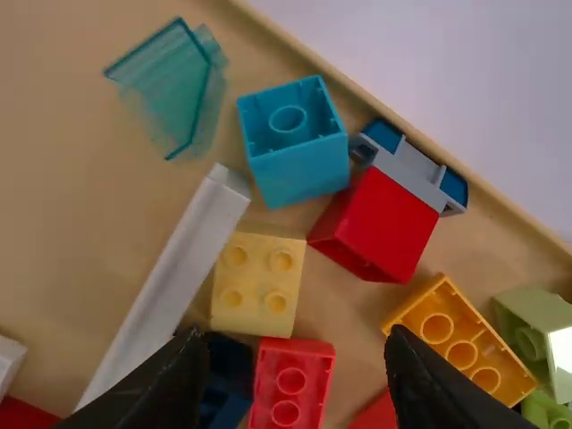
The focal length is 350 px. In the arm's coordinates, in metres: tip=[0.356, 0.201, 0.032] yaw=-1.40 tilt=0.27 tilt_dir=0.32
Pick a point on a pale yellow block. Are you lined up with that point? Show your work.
Pale yellow block: pixel (257, 284)
Going straight down, the gripper lands at: (299, 290)
Offset right in the picture ≈ -0.016 m
Offset up in the picture ≈ 0.003 m
Picture right, in the arm's axes = (cos(yaw), sin(yaw)) = (cos(-1.40), sin(-1.40)) = (0.170, -0.985)
Picture up, in the arm's axes = (-sin(yaw), cos(yaw)) = (0.985, 0.170)
Move = offset right * picture right + offset up * picture up = -0.016 * (0.170, -0.985) + 0.003 * (0.985, 0.170) = (0.000, 0.016) m
Goal = tip + move = (0.356, 0.201) + (0.000, 0.016) = (0.356, 0.217) m
Length of the move = sqrt(0.000^2 + 0.016^2) = 0.016 m
Lined up (within 0.02 m)? 0.016 < 0.02, so yes
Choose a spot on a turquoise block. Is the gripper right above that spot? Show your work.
Turquoise block: pixel (299, 171)
Going straight down, the gripper lands at: (299, 290)
Offset right in the picture ≈ 0.001 m
Offset up in the picture ≈ 0.045 m
Picture right, in the arm's axes = (cos(yaw), sin(yaw)) = (cos(-1.40), sin(-1.40)) = (0.170, -0.985)
Picture up, in the arm's axes = (-sin(yaw), cos(yaw)) = (0.985, 0.170)
Move = offset right * picture right + offset up * picture up = 0.001 * (0.170, -0.985) + 0.045 * (0.985, 0.170) = (0.044, 0.007) m
Goal = tip + move = (0.356, 0.201) + (0.044, 0.007) = (0.400, 0.208) m
Length of the move = sqrt(0.044^2 + 0.007^2) = 0.045 m
Lined up (within 0.02 m)? 0.045 >= 0.02, so no
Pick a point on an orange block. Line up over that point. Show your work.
Orange block: pixel (458, 339)
Going straight down, the gripper lands at: (299, 290)
Offset right in the picture ≈ 0.063 m
Offset up in the picture ≈ -0.022 m
Picture right, in the arm's axes = (cos(yaw), sin(yaw)) = (cos(-1.40), sin(-1.40)) = (0.170, -0.985)
Picture up, in the arm's axes = (-sin(yaw), cos(yaw)) = (0.985, 0.170)
Move = offset right * picture right + offset up * picture up = 0.063 * (0.170, -0.985) + (-0.022) * (0.985, 0.170) = (-0.011, -0.066) m
Goal = tip + move = (0.356, 0.201) + (-0.011, -0.066) = (0.345, 0.135) m
Length of the move = sqrt((-0.011)^2 + (-0.066)^2) = 0.067 m
Already lined up (within 0.02 m)? 0.067 >= 0.02, so no
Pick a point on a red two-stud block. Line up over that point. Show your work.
Red two-stud block: pixel (290, 384)
Going straight down, the gripper lands at: (299, 290)
Offset right in the picture ≈ -0.004 m
Offset up in the picture ≈ -0.046 m
Picture right, in the arm's axes = (cos(yaw), sin(yaw)) = (cos(-1.40), sin(-1.40)) = (0.170, -0.985)
Picture up, in the arm's axes = (-sin(yaw), cos(yaw)) = (0.985, 0.170)
Move = offset right * picture right + offset up * picture up = -0.004 * (0.170, -0.985) + (-0.046) * (0.985, 0.170) = (-0.046, -0.004) m
Goal = tip + move = (0.356, 0.201) + (-0.046, -0.004) = (0.310, 0.197) m
Length of the move = sqrt((-0.046)^2 + (-0.004)^2) = 0.046 m
Already lined up (within 0.02 m)? 0.046 >= 0.02, so no
